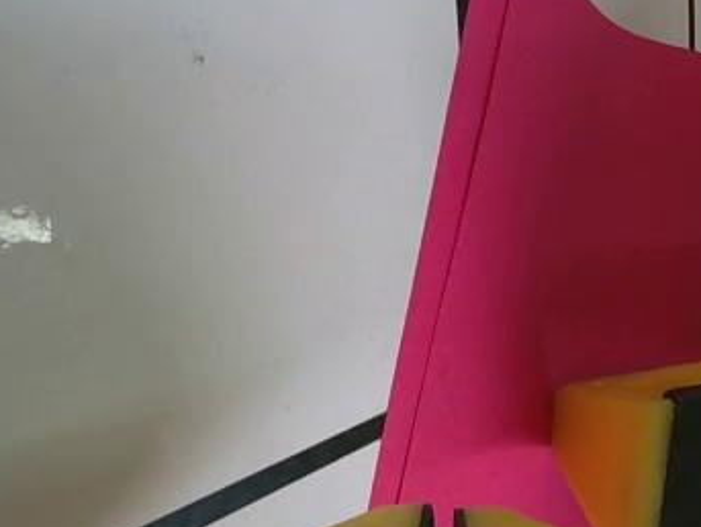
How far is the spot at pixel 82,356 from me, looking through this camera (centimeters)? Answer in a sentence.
Looking through the camera, the spot at pixel 82,356 is about 9.5 centimeters away.
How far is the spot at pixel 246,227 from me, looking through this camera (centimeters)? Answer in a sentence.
Looking through the camera, the spot at pixel 246,227 is about 11.0 centimeters away.
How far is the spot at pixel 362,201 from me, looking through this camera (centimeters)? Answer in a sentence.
Looking through the camera, the spot at pixel 362,201 is about 12.5 centimeters away.
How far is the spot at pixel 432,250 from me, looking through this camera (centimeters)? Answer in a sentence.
Looking through the camera, the spot at pixel 432,250 is about 13.7 centimeters away.
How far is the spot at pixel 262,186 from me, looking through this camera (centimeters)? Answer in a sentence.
Looking through the camera, the spot at pixel 262,186 is about 11.1 centimeters away.
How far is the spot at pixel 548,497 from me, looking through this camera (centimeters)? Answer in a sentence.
Looking through the camera, the spot at pixel 548,497 is about 16.4 centimeters away.
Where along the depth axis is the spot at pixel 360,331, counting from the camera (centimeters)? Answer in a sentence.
Relative to the camera, the spot at pixel 360,331 sits at a depth of 12.6 centimeters.
